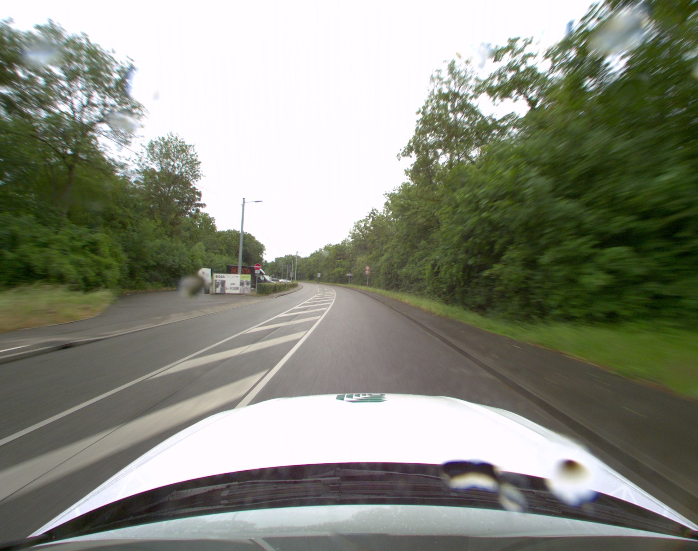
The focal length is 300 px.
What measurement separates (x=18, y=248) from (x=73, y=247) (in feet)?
9.57

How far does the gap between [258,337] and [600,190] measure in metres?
9.23

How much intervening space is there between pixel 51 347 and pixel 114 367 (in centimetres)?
273

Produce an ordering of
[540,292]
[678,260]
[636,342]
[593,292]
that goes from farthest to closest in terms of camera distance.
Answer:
[540,292]
[593,292]
[678,260]
[636,342]

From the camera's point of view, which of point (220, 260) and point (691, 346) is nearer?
point (691, 346)

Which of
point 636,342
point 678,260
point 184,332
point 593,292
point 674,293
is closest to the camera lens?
point 636,342

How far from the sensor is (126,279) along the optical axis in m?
28.9

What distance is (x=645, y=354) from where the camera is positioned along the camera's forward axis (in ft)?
15.3

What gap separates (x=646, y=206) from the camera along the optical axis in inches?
238

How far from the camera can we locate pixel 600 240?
7.76 metres

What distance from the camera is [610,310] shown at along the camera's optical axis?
6262mm

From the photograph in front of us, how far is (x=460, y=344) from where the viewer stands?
6.52m

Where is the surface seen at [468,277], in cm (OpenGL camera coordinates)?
(557, -10, -1381)

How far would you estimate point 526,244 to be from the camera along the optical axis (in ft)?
30.5

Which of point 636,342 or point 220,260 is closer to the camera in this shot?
point 636,342

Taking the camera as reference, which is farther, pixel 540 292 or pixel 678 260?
pixel 540 292

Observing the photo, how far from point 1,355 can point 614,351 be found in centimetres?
1139

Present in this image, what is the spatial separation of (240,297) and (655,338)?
2534cm

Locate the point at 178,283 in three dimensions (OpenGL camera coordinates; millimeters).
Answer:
(-21391, -1055, -38467)

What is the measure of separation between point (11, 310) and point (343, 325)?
10.3 metres

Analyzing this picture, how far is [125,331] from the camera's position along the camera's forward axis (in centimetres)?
917

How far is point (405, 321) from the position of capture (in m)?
11.3

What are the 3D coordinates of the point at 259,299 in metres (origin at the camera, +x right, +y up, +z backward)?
(-7.17, -1.92, -24.32)
